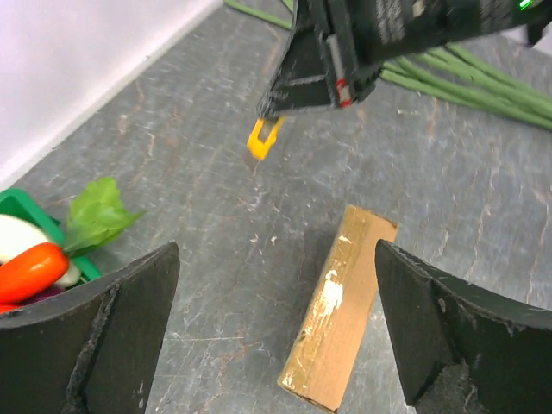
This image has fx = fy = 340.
Question: Going 4 inches along the direction the fingers point: short of the green vegetable tray at (18, 204) still?
Answer: Yes

Question: what sideways move puts the gripper in line with the green vegetable tray at (18, 204)? Roughly is fine.
Answer: 12 inches to the left

Question: Please report the distance between the lens and the box at (316, 371). Roughly is fine.
Answer: 11 inches

Question: Do we move right or left to line up with the box at (316, 371)?
Answer: Right

